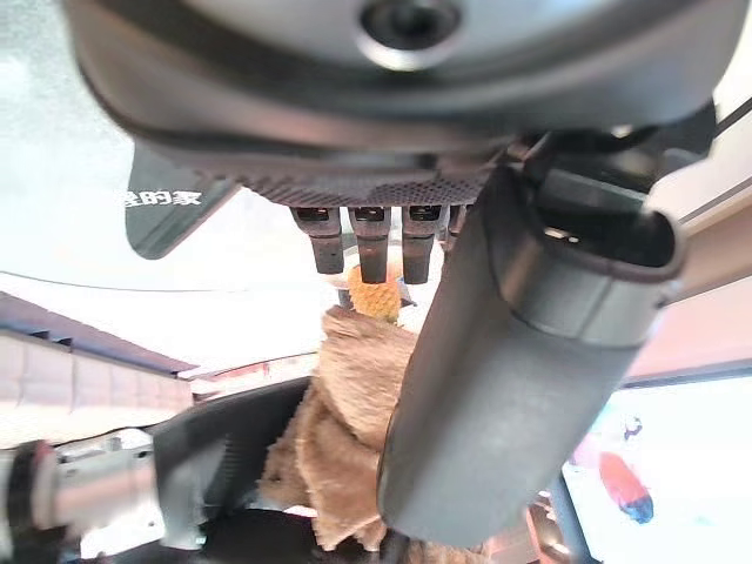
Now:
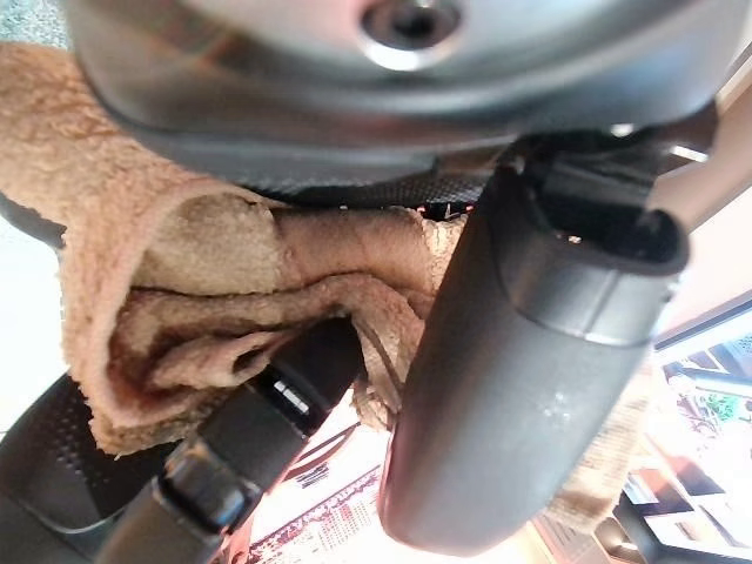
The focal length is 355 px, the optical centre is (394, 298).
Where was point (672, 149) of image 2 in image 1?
on the gripper
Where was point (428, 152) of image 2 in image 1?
on the gripper
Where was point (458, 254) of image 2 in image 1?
on the gripper
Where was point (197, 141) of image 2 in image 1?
on the gripper
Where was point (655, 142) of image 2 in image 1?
on the gripper
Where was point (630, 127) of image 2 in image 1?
on the gripper
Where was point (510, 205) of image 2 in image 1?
on the gripper
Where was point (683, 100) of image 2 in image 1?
on the gripper
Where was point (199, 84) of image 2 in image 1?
on the gripper
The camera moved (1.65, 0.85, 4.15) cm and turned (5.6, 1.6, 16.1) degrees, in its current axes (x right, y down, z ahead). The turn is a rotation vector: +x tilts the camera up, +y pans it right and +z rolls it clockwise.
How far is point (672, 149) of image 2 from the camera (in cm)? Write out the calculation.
Match in image 1: it moves with the camera, so can't triangulate
Depth ~ 5.3 cm
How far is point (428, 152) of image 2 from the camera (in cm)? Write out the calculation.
Match in image 1: it moves with the camera, so can't triangulate
Depth ~ 5.5 cm
